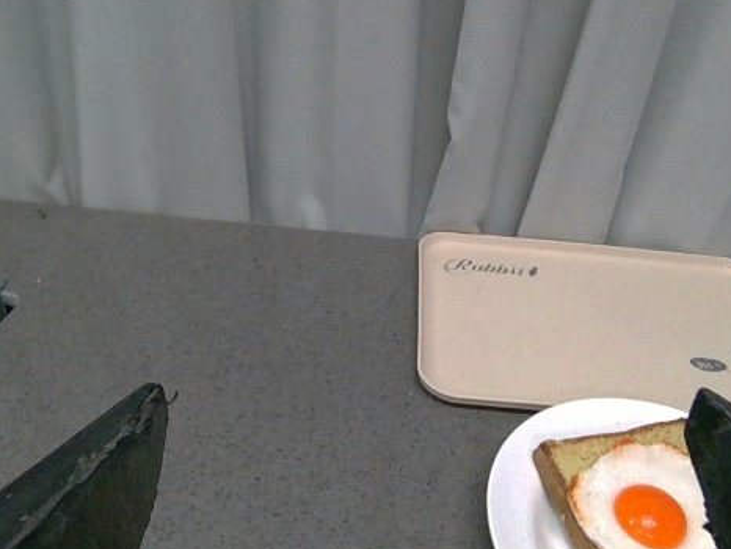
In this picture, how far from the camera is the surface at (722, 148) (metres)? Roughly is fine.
0.63m

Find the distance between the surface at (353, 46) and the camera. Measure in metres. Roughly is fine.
0.61m

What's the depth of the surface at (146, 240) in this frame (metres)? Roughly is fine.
0.69m

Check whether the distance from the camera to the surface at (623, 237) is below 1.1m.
Yes

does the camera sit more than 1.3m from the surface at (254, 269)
No

